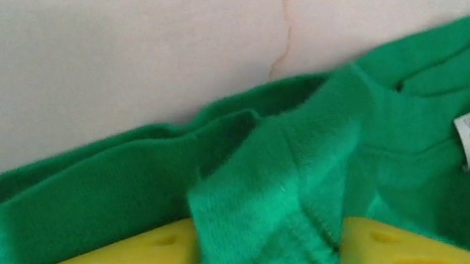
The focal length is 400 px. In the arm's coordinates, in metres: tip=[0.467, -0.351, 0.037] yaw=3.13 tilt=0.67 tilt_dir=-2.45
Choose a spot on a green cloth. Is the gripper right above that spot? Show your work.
Green cloth: pixel (289, 156)
Going straight down, the gripper lands at: (273, 237)
Gap right in the picture ~ -0.005 m, ignoring height (the point only appears right of the landing spot because of the viewpoint)
Gap up in the picture ~ 0.023 m
Picture right, in the arm's axes = (cos(yaw), sin(yaw)) = (cos(3.13), sin(3.13)) = (-1.000, 0.012)
Picture up, in the arm's axes = (-sin(yaw), cos(yaw)) = (-0.012, -1.000)
Move = gap right * picture right + gap up * picture up = -0.005 * (-1.000, 0.012) + 0.023 * (-0.012, -1.000) = (0.005, -0.023) m
New position = tip + move = (0.467, -0.351) + (0.005, -0.023) = (0.472, -0.374) m
Length of the move = sqrt(0.005**2 + (-0.023)**2) = 0.024 m
Lined up (within 0.02 m)? 0.024 >= 0.02, so no
